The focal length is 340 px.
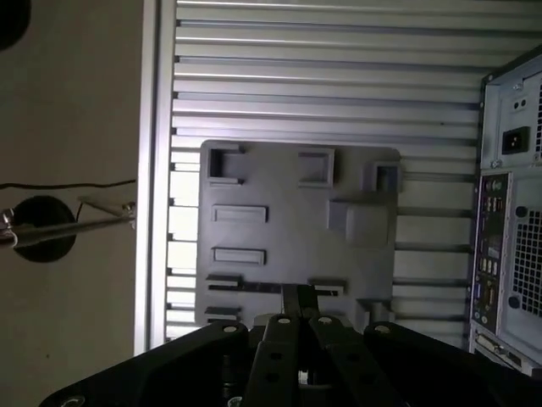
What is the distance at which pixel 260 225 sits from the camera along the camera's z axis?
0.366 metres

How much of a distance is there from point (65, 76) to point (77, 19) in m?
0.200

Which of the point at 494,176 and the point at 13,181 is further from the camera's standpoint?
the point at 13,181

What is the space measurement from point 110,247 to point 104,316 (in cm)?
24.7

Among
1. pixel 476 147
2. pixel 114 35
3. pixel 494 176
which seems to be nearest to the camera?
pixel 494 176

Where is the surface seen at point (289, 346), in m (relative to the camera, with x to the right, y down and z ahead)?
(0.005, 0.040, 0.096)

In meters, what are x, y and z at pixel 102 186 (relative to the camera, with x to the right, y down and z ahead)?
(-0.591, -0.070, 1.161)

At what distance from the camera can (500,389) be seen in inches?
2.99

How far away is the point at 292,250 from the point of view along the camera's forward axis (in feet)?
1.202

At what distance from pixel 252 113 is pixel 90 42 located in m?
1.082

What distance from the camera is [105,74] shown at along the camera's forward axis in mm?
1143

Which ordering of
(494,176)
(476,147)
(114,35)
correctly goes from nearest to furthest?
(494,176), (476,147), (114,35)

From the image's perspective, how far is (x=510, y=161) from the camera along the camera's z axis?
33.3cm

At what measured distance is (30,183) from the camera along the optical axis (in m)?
1.174

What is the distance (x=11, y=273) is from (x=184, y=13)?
1.238 meters

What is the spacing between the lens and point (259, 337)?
0.378ft

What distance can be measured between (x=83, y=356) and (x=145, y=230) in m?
1.079

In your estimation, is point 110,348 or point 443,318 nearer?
point 443,318

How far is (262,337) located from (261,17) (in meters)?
0.356

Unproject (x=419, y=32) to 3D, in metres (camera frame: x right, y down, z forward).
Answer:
(0.161, -0.190, 0.361)

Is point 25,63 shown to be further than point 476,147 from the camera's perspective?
Yes

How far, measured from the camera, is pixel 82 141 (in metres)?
1.158

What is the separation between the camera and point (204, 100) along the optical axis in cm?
37.2
